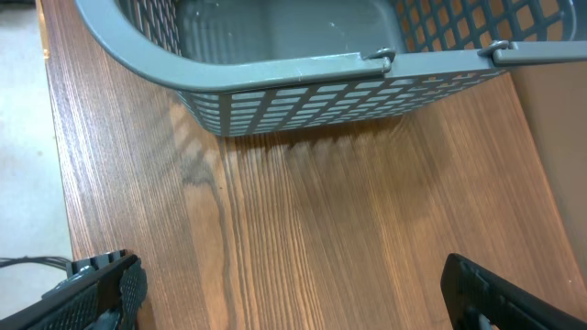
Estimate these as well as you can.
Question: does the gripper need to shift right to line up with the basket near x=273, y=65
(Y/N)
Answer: N

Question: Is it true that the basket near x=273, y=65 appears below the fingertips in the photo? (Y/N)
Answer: N

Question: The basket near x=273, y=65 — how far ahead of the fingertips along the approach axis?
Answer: 109 millimetres

